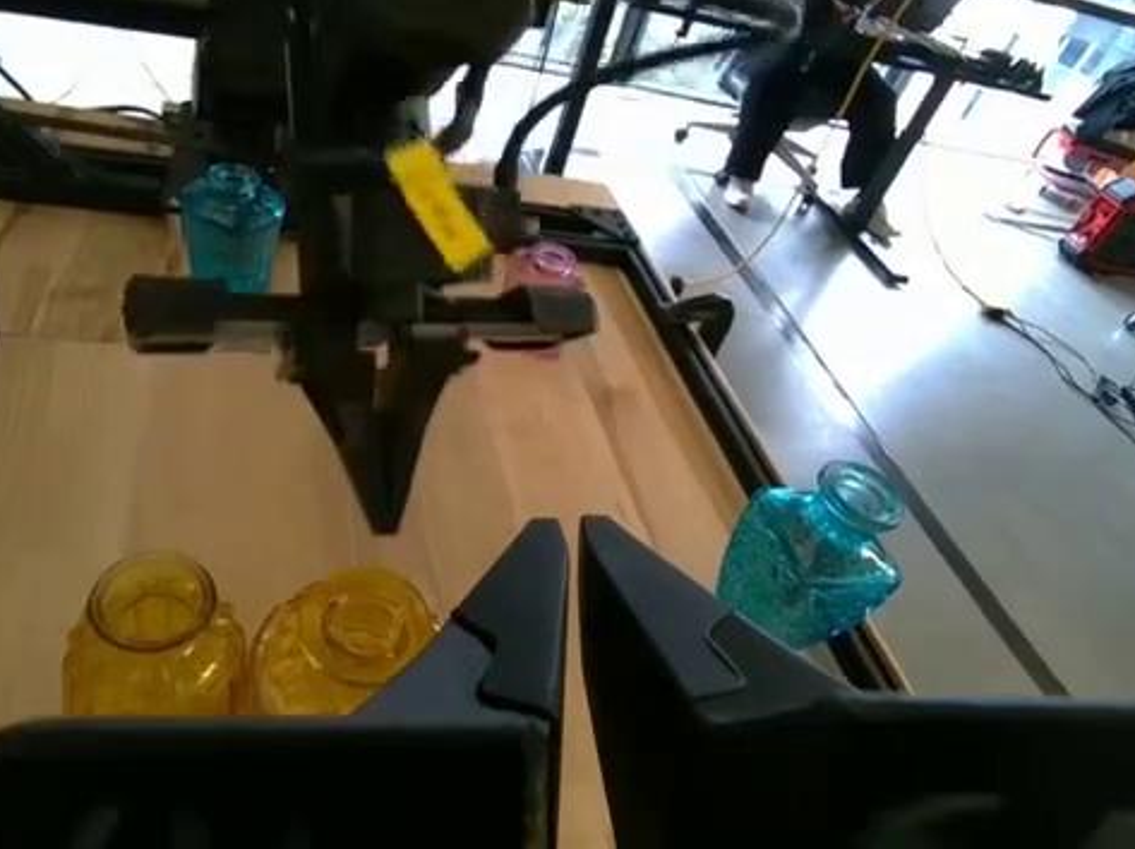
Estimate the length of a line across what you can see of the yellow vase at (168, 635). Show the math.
Actual span ≈ 5.1 cm
Endpoints: (70, 635), (243, 635)
Span in the image = 243 − 70 = 173 px
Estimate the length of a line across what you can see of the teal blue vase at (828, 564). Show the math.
Actual span ≈ 8.3 cm
Endpoints: (758, 494), (871, 607)
Span in the image = √((871 − 758)² + (607 − 494)²) = 160 px
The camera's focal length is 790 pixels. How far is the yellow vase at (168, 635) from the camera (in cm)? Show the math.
Depth = focal length × actual span ÷ span in the image = 790 × 5.1 ÷ 173 = 23.3 cm
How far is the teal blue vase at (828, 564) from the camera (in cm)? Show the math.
Depth = focal length × actual span ÷ span in the image = 790 × 8.3 ÷ 160 = 41.0 cm
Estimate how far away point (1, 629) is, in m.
0.32
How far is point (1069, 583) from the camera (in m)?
1.97
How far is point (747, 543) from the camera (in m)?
0.45
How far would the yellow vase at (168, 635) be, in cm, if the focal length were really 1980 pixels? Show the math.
Depth = focal length × actual span ÷ span in the image = 1980 × 5.1 ÷ 173 = 58.4 cm
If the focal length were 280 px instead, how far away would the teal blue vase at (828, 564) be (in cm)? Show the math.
Depth = focal length × actual span ÷ span in the image = 280 × 8.3 ÷ 160 = 14.5 cm
